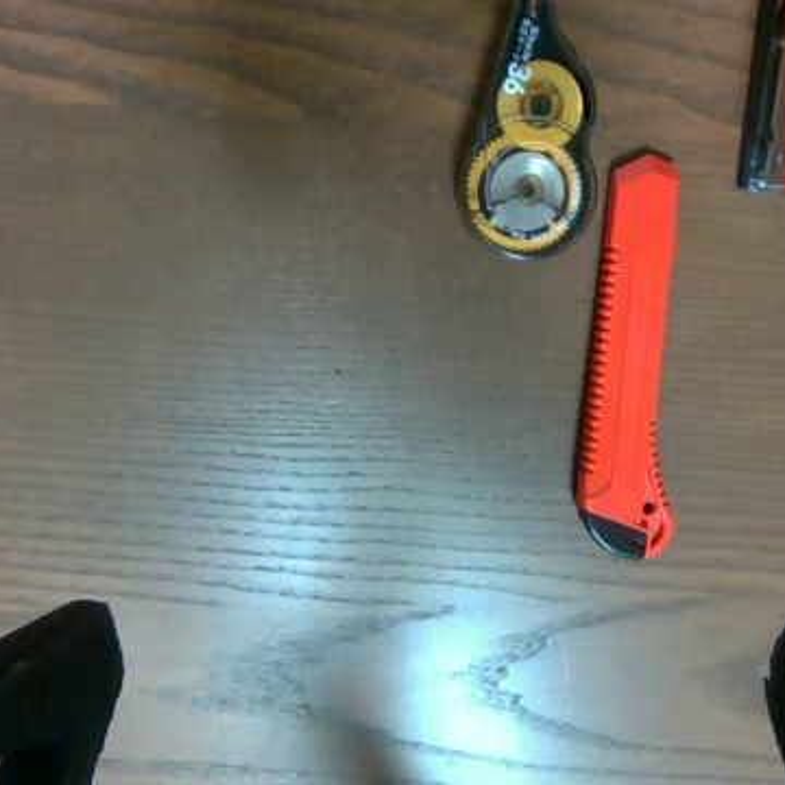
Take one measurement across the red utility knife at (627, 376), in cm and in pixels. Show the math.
Real size ≈ 14.5 cm
Edges: (625, 557), (630, 162)
Size in pixels = sqrt((630 - 625)^2 + (557 - 162)^2) = 395 px
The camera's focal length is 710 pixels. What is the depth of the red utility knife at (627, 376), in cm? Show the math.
Depth = focal length * real size / size in pixels = 710 * 14.5 / 395 = 26.1 cm
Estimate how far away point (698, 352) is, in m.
0.273
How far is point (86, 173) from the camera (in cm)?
23.6
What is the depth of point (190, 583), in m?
0.271
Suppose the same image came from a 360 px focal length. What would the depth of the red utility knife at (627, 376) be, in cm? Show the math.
Depth = focal length * real size / size in pixels = 360 * 14.5 / 395 = 13.2 cm
